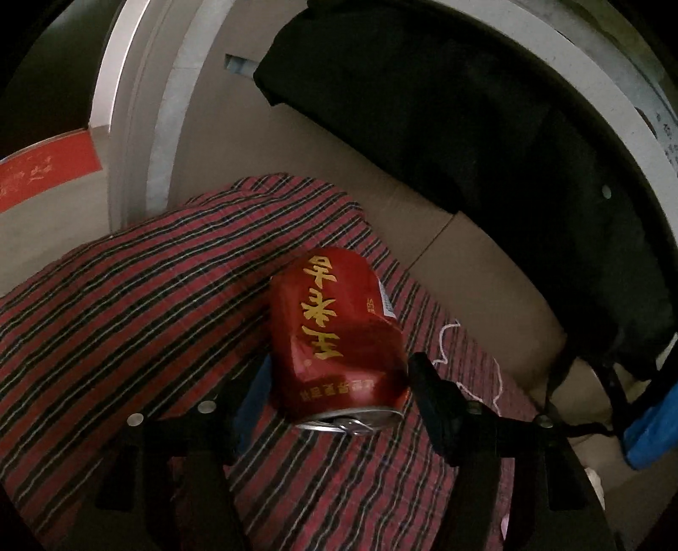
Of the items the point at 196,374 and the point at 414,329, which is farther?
the point at 414,329

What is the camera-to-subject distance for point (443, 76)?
0.524ft

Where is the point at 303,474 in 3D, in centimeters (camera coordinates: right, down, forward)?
(-1.8, 9.3, 10.4)

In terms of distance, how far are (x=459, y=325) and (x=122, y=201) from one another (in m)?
0.619

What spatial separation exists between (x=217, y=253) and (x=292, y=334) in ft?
0.301

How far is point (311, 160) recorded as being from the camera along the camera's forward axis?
0.286 m

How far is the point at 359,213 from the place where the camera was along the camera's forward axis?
26.7 centimetres

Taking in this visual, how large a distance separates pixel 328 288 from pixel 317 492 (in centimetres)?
10.6

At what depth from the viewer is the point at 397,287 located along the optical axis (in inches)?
9.87

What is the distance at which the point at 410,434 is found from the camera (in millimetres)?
148

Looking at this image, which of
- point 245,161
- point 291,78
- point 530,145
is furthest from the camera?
point 245,161

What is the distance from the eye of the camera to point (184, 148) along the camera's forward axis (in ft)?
1.271

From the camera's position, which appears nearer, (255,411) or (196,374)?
(255,411)

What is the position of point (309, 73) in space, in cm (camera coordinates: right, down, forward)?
(-2.9, -20.4, 18.8)

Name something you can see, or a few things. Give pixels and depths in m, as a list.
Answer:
- dented red drink can (339, 339): 0.116 m
- red plaid cloth (126, 318): 0.107 m

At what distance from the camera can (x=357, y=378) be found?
4.11 inches

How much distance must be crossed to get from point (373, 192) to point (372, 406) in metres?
0.227

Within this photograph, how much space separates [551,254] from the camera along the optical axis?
18.3 cm
